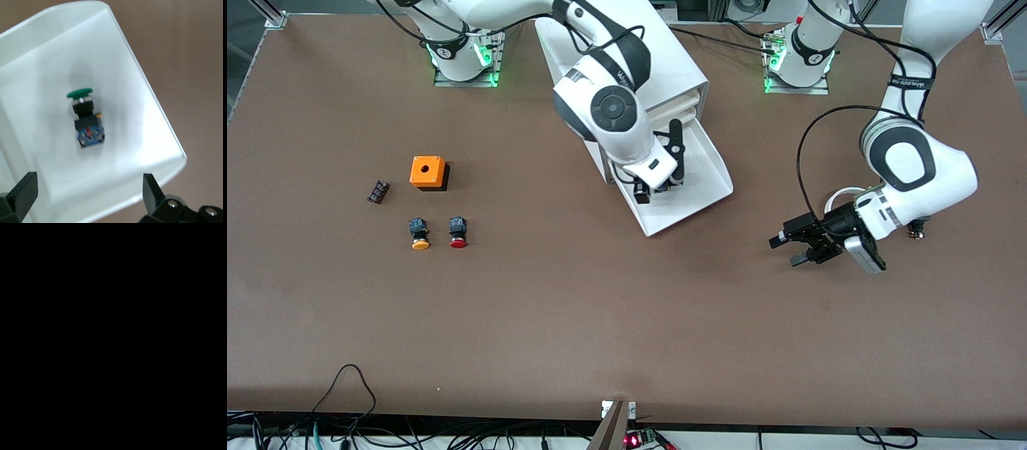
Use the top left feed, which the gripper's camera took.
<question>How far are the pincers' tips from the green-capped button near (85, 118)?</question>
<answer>roughly 9.7 cm</answer>
